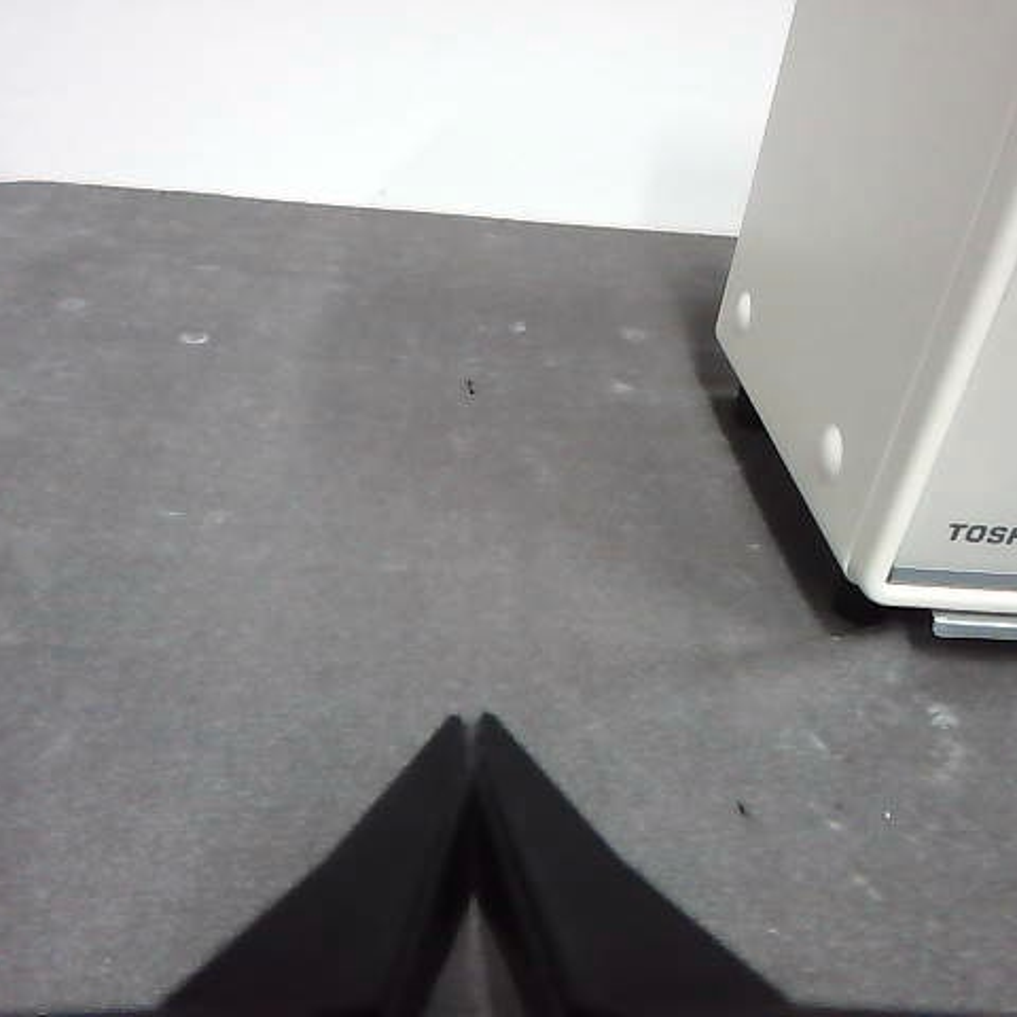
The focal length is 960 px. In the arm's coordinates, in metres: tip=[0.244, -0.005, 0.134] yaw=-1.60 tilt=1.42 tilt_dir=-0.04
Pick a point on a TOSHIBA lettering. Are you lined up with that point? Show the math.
TOSHIBA lettering: pixel (1009, 537)
Going straight down, the gripper lands: below the image
Gap right in the image ~ 0.167 m
Gap up in the image ~ 0.163 m
Image right, in the arm's axes = (cos(yaw), sin(yaw)) = (cos(-1.60), sin(-1.60)) = (-0.029, -1.000)
Image up, in the arm's axes = (-sin(yaw), cos(yaw)) = (1.000, -0.029)
Move = gap right * image right + gap up * image up = 0.167 * (-0.029, -1.000) + 0.163 * (1.000, -0.029) = (0.158, -0.172) m
Target = tip + move = (0.244, -0.005) + (0.158, -0.172) = (0.402, -0.177) m
Distance to move = sqrt(0.158**2 + (-0.172)**2) = 0.234 m
Lined up (within 0.02 m)? 0.234 >= 0.02, so no
